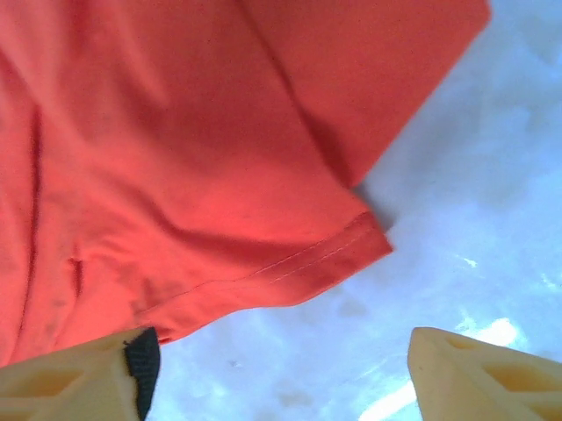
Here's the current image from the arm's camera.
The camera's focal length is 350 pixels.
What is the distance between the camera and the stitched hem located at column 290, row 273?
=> 15.1cm.
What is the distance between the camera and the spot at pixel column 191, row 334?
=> 20.4cm.
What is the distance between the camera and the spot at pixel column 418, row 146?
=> 12.9cm.
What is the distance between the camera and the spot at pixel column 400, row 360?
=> 15.3cm.
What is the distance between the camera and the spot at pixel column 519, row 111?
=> 11.4cm.
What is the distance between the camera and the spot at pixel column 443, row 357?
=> 7.5cm.
